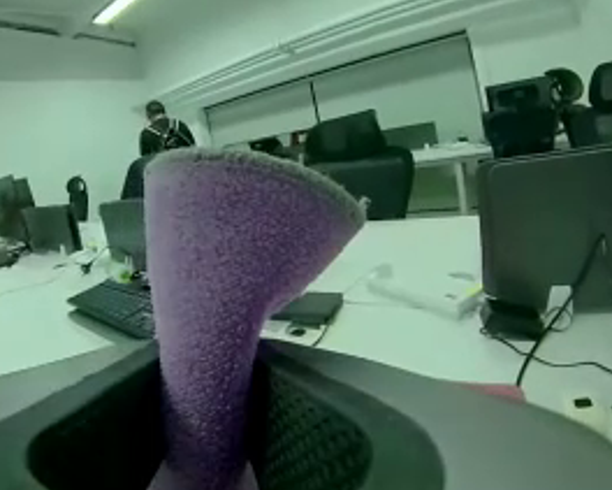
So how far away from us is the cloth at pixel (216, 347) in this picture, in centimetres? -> 8 centimetres.
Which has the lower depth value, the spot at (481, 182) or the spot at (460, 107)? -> The spot at (481, 182).
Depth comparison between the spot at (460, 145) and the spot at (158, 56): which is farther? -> The spot at (158, 56).
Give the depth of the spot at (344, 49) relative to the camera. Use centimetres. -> 336 centimetres.
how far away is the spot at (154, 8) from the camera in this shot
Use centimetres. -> 363 centimetres.
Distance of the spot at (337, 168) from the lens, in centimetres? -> 141 centimetres.
